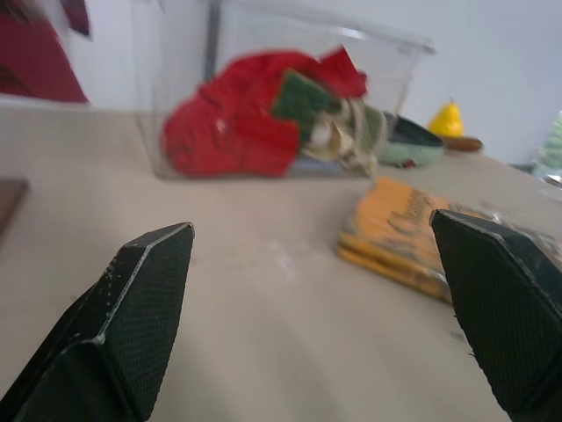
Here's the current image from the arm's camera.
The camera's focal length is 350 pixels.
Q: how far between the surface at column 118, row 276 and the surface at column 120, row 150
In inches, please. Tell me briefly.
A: Best guess: 14.0 inches.
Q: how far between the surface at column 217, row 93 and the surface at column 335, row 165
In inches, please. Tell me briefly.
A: Best guess: 7.1 inches.
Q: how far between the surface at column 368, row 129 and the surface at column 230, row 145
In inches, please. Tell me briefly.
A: Best guess: 7.4 inches.
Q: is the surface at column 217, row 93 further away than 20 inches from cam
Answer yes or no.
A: No
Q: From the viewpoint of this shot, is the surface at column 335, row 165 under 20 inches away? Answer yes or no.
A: Yes
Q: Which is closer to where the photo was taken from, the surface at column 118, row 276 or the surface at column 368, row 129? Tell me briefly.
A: Going with the surface at column 118, row 276.
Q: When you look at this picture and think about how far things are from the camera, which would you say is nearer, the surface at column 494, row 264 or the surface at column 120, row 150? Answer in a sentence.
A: The closer one is the surface at column 494, row 264.
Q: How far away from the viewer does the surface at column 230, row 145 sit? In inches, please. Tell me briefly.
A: Roughly 13.8 inches from the viewpoint.
